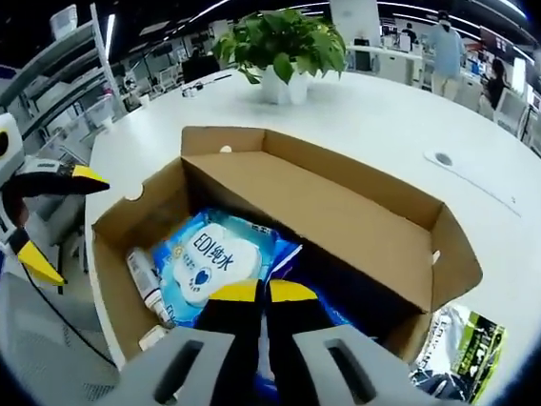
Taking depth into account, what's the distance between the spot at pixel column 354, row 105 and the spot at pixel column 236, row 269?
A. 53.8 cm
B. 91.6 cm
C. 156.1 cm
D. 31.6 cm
A. 53.8 cm
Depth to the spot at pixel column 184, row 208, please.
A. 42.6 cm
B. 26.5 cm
B. 26.5 cm
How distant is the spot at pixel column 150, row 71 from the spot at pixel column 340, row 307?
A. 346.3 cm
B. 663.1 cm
B. 663.1 cm
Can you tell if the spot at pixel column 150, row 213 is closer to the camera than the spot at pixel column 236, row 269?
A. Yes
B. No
B. No
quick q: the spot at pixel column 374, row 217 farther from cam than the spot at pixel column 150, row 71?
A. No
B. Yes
A. No
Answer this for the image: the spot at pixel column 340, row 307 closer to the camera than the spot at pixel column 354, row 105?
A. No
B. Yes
B. Yes
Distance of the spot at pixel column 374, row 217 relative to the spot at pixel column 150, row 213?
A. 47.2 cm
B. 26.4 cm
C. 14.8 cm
B. 26.4 cm
